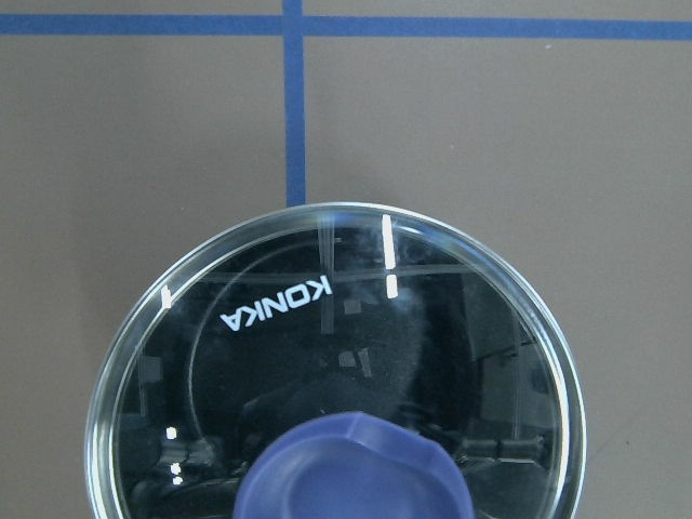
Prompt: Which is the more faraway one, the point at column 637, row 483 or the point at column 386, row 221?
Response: The point at column 637, row 483.

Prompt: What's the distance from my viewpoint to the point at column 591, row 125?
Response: 10.6 inches.

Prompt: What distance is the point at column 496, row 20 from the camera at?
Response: 10.3 inches.

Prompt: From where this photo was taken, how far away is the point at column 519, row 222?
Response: 10.6 inches.

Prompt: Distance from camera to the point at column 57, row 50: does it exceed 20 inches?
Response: No.

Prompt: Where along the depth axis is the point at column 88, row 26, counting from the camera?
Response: 9.8 inches.

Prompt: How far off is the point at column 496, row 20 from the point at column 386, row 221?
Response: 5.6 inches.

